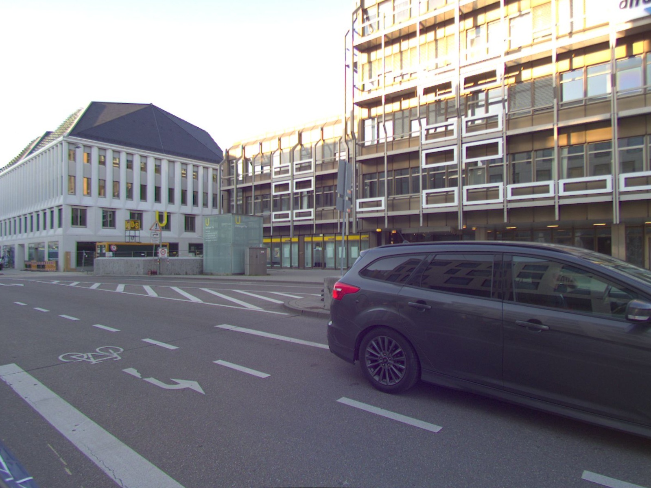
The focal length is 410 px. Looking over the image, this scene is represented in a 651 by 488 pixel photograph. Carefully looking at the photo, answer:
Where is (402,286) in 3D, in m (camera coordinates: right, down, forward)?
(0.75, 0.40, 3.99)

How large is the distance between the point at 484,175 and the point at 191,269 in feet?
70.4

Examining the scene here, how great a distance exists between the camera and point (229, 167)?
4265 centimetres

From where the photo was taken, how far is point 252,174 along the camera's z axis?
128ft

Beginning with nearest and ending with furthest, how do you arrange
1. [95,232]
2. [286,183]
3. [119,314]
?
1. [119,314]
2. [286,183]
3. [95,232]

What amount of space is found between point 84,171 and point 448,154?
36.2 metres

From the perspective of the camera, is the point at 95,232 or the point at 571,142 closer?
the point at 571,142

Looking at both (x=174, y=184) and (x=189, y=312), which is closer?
(x=189, y=312)

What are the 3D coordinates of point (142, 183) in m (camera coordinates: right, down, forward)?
(-21.06, -6.78, 46.01)

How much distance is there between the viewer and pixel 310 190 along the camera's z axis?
3454cm

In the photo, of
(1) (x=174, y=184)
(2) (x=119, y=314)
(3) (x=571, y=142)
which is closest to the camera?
(2) (x=119, y=314)

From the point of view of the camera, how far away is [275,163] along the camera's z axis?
4350 centimetres

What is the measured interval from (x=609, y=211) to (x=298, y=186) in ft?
76.4

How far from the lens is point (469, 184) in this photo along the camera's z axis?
2559cm

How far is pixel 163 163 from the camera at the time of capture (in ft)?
157

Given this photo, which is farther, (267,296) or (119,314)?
(267,296)

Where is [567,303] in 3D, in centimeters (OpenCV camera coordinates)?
(225, 54, 385)

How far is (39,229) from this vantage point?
44409mm

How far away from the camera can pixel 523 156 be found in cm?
2477

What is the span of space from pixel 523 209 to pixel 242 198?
87.2ft

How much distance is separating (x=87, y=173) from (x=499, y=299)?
154ft

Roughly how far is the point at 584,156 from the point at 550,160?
5.99ft

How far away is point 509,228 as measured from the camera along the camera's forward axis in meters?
28.8
